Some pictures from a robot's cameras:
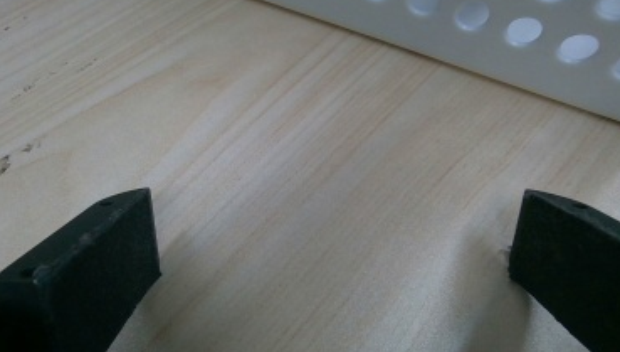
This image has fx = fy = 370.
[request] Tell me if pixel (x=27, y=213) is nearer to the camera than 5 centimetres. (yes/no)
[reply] No
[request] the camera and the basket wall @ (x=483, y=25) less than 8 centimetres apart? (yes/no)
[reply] No
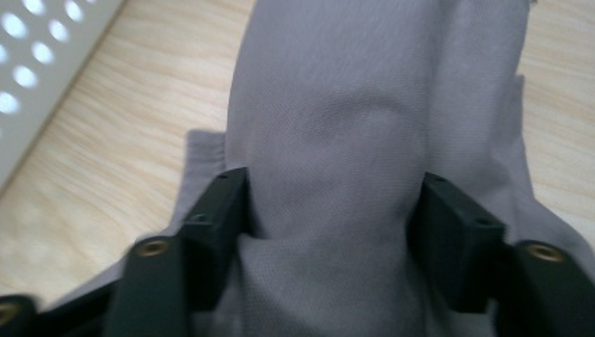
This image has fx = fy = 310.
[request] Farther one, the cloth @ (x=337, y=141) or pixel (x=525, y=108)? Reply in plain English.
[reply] The farther one is pixel (x=525, y=108).
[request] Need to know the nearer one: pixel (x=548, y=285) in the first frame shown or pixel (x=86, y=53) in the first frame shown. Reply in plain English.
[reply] Pretty sure it's pixel (x=548, y=285) in the first frame shown.
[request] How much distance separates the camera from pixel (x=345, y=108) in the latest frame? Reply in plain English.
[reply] The camera is 8.6 centimetres from pixel (x=345, y=108) in the latest frame.
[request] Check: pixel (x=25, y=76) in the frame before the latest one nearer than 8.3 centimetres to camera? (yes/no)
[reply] No
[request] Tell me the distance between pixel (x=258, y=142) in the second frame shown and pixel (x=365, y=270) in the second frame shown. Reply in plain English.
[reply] Best guess: 4.9 centimetres.
